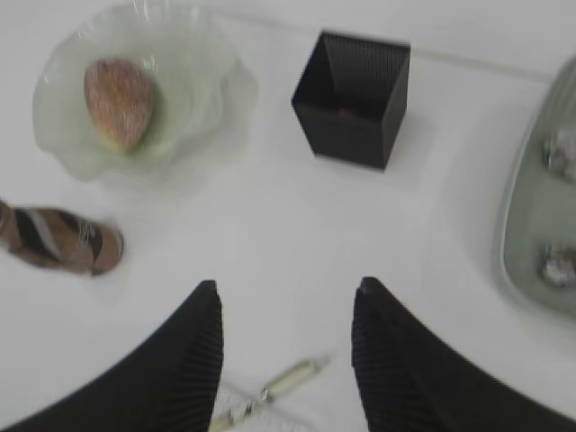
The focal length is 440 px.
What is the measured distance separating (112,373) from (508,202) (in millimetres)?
286

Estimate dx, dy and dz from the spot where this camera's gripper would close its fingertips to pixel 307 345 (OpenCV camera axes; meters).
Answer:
(0.016, 0.101, 0.262)

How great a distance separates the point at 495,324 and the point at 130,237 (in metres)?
0.348

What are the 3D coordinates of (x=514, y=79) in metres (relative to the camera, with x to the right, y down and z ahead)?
(0.210, -0.111, 0.417)

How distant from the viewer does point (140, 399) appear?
0.066 metres

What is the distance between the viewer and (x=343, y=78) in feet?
1.346

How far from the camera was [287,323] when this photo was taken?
39.2 cm

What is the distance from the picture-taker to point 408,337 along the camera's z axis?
0.086 metres

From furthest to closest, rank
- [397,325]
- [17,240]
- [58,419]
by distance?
[17,240], [397,325], [58,419]

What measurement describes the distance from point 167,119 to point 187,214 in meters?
0.116

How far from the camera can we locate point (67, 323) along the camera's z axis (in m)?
0.443

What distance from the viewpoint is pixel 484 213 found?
0.383 metres

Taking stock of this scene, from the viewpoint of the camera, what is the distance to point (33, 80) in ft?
1.821

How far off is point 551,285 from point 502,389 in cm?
33.2

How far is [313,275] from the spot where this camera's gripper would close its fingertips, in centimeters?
28.3

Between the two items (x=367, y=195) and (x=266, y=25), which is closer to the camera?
(x=367, y=195)

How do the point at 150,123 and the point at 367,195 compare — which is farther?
the point at 150,123

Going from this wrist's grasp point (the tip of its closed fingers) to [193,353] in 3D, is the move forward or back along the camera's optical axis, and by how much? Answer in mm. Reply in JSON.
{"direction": "back", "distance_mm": 36}

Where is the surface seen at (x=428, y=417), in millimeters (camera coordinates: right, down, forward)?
(20, 31, 63)

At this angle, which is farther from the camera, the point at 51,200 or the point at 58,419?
the point at 51,200

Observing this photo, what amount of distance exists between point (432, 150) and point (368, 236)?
0.330 feet

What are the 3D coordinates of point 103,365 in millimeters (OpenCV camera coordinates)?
(-176, 158, 421)

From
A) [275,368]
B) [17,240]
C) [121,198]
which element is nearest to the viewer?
[17,240]

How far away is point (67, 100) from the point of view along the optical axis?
1.561ft

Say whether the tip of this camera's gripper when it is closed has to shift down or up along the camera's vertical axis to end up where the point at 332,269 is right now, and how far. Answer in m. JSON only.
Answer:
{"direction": "down", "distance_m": 0.038}

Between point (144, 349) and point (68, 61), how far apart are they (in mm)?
486

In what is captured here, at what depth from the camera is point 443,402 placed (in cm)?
6.5
